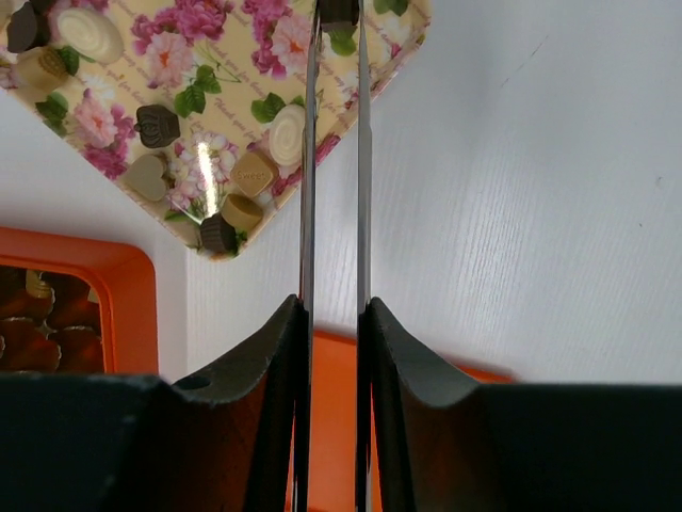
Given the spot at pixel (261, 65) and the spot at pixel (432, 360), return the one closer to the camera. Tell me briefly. Should be the spot at pixel (432, 360).
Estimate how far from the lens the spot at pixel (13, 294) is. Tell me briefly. I'd estimate 11.5 inches.
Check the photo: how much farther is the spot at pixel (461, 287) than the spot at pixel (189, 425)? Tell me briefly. Something like 9.5 inches.
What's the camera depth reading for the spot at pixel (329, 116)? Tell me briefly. Estimated at 10.2 inches.
